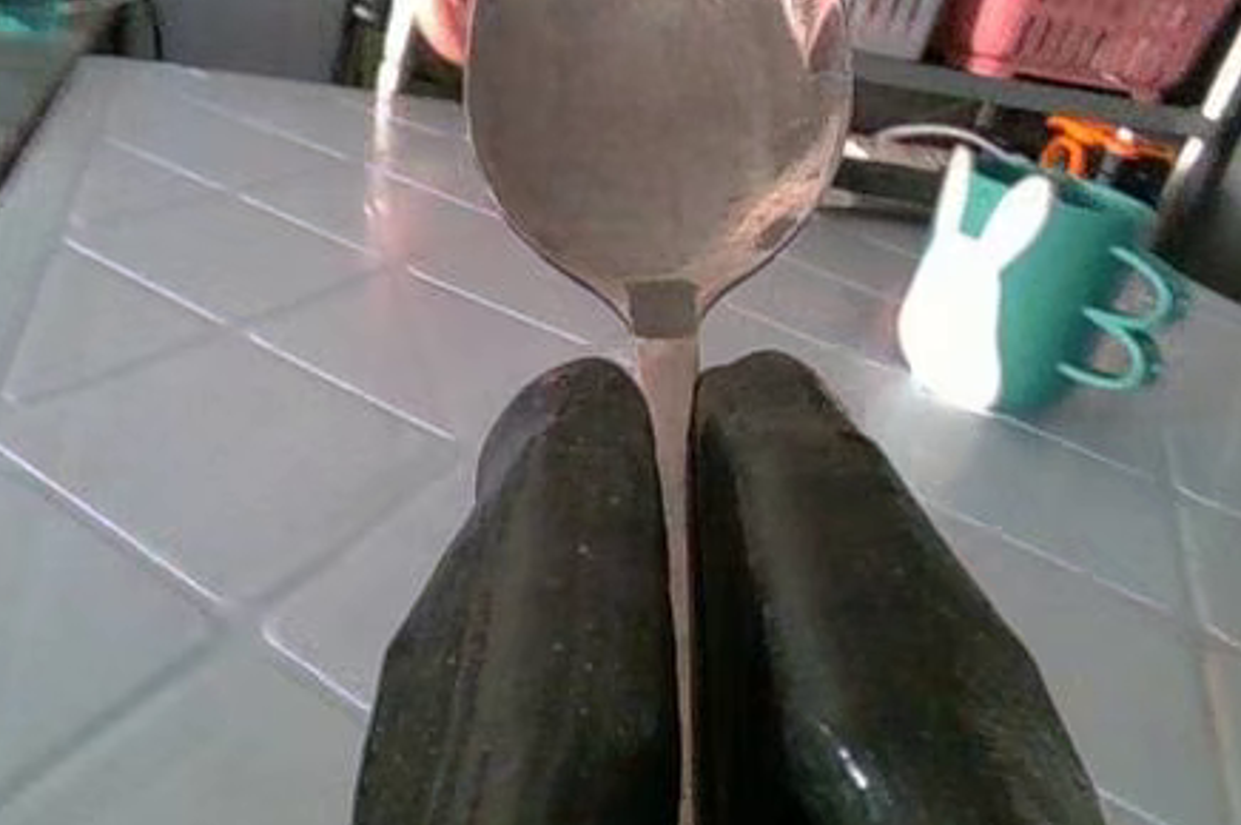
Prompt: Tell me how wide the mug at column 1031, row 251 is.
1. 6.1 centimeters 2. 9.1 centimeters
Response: 2

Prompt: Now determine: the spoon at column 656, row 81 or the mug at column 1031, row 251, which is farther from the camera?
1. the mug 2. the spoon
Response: 1

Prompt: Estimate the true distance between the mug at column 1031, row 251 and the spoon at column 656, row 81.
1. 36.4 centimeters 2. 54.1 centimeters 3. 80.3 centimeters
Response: 1

